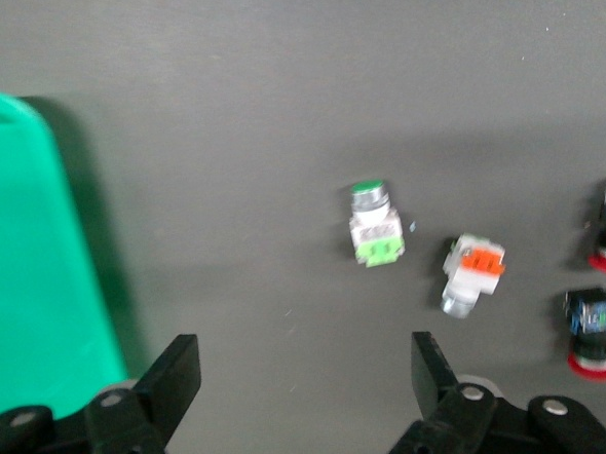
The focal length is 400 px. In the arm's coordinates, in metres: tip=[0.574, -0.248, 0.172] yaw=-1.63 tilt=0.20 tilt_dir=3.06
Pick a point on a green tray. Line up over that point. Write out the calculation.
Green tray: at (60, 353)
Going straight down, the gripper lands at: (319, 224)
Gap right in the image ≈ -0.250 m
Gap up in the image ≈ -0.124 m
Image right, in the arm's axes = (cos(yaw), sin(yaw)) = (cos(-1.63), sin(-1.63)) = (-0.059, -0.998)
Image up, in the arm's axes = (-sin(yaw), cos(yaw)) = (0.998, -0.059)
Move = gap right × image right + gap up × image up = -0.250 × (-0.059, -0.998) + (-0.124) × (0.998, -0.059) = (-0.109, 0.257) m
Target = tip + move = (0.574, -0.248) + (-0.109, 0.257) = (0.465, 0.009) m
Length of the move = √((-0.109)² + 0.257²) = 0.279 m
Lined up already (within 0.02 m)? 0.279 ≥ 0.02, so no
